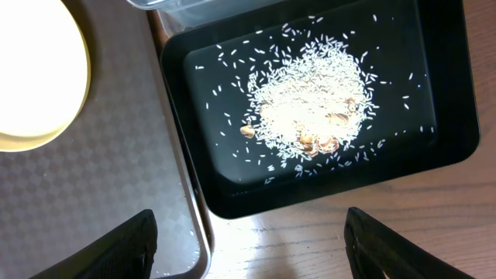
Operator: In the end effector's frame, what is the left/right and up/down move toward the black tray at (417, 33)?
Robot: 17.7 cm to the right; 6.3 cm up.
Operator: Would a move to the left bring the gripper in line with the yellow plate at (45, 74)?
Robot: Yes.
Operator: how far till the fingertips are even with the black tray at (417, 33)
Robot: 21.0 cm.
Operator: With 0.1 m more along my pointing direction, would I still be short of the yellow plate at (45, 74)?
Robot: Yes.
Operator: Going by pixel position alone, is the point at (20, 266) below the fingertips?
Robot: Yes.
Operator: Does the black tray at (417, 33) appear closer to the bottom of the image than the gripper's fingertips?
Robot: No.
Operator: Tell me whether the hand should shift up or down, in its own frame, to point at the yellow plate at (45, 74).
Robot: Up.
